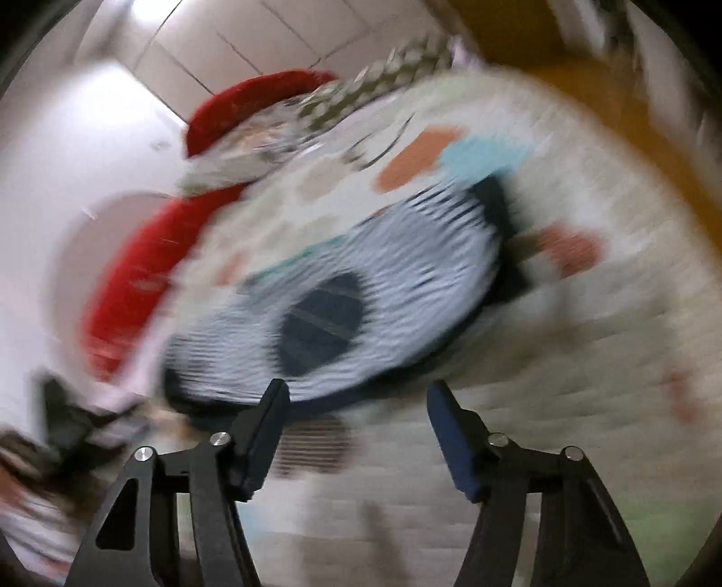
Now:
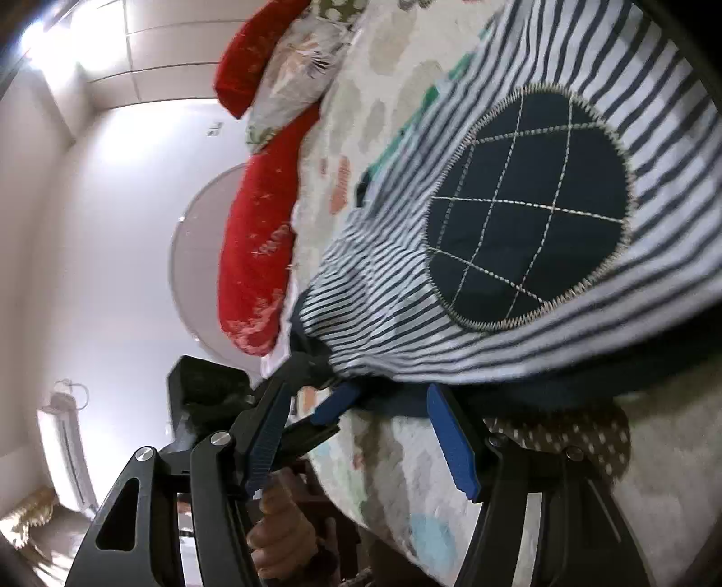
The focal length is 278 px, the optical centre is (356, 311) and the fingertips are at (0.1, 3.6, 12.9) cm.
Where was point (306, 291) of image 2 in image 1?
[180, 337]
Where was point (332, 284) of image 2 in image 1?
[209, 338]
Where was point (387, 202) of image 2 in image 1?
[265, 299]
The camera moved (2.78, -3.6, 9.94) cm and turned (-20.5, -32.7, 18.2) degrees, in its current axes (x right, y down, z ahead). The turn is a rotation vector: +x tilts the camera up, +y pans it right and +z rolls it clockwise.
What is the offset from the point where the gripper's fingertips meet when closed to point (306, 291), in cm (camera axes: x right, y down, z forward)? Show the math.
In image 1: (180, 337)
Lens distortion: too large to triangulate
Depth by eye ≈ 28.3 cm
Right of the camera = (x − centre x) × depth / focal length = (306 − 356) × 28.3 / 278 = -5.1 cm
Down from the camera = (y − centre y) × depth / focal length = (291 − 311) × 28.3 / 278 = -2.0 cm
From the fingertips = (right, down, depth) − fingertips = (-5.1, -2.0, 28.3) − (0.1, 3.6, 12.9) = (-5.2, -5.6, 15.4) cm
Would closing now pinch that exact spot? no
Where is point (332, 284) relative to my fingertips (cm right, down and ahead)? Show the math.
In image 1: (209, 338)
Lens distortion: too large to triangulate
Depth by eye ≈ 24.4 cm
Right of the camera = (x − centre x) × depth / focal length = (332 − 356) × 24.4 / 278 = -2.1 cm
Down from the camera = (y − centre y) × depth / focal length = (284 − 311) × 24.4 / 278 = -2.4 cm
From the fingertips = (right, down, depth) − fingertips = (-2.1, -2.4, 24.4) − (0.1, 3.6, 12.9) = (-2.2, -6.0, 11.5) cm
Would closing now pinch that exact spot? no
